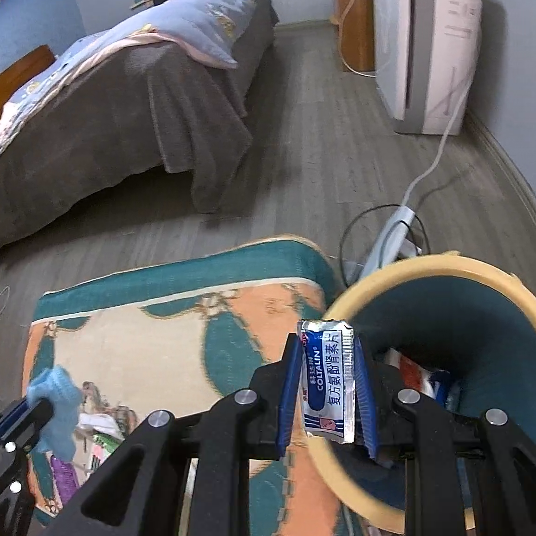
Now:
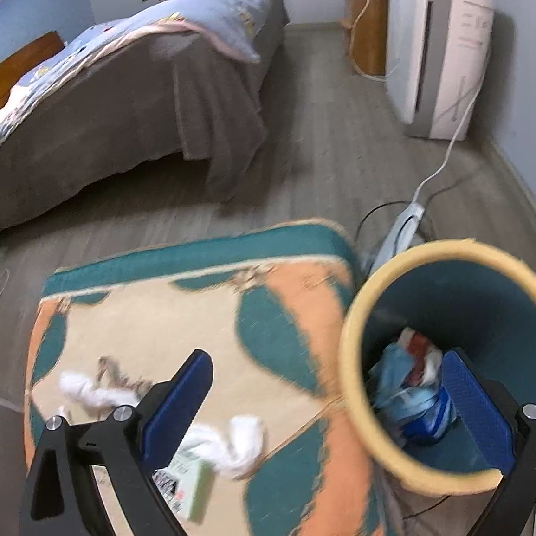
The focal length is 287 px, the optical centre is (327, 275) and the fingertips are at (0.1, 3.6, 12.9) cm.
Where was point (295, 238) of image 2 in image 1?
[262, 259]
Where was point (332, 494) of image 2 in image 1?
[297, 527]
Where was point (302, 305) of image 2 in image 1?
[267, 332]
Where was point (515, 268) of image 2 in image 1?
[505, 283]
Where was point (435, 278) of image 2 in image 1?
[418, 295]
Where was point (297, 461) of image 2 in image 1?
[262, 494]
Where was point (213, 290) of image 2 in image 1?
[182, 316]
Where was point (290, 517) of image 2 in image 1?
out of view
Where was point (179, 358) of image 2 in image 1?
[152, 386]
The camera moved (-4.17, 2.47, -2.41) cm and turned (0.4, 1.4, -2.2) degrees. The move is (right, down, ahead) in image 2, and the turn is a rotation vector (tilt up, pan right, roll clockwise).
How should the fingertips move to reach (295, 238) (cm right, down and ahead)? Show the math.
Match in image 1: (262, 259)
Lens distortion: small
With the camera's turn undone = (262, 259) rotated by (-0.4, -1.4, 2.2) degrees = (255, 258)
Disparity in x = 255 - 295 = -40 px
Pixels from centre = 255 - 327 = -72 px
Depth = (focal length · move right - pixels from centre · move ahead) / disparity = (287 · (-4.17) - (-72) · (-2.41)) / (-40) = (-1196.79 - 173.52) / (-40) = -1370.31 / (-40) = 34.3 cm
Right of the camera = (x - centre x) · depth / focal length = (295 - 327) · 34.3 / 287 = -3.8 cm
Down from the camera = (y - centre y) · depth / focal length = (238 - 275) · 34.3 / 287 = -4.4 cm
From the fingertips = (right, down, depth) - fingertips = (-3.8, -4.4, 34.3) - (0.1, 3.6, 12.9) = (-3.9, -8.0, 21.4) cm
Would the fingertips close on that exact spot? no
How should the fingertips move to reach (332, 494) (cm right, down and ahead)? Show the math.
Match in image 1: (297, 527)
Lens distortion: too large to triangulate
Depth ≈ 19.4 cm
Right of the camera ≈ 0.5 cm
Down from the camera ≈ 19.1 cm
From the fingertips = (right, down, depth) - fingertips = (0.5, 19.1, 19.4) - (0.1, 3.6, 12.9) = (0.4, 15.5, 6.5) cm
Would the fingertips close on that exact spot? no
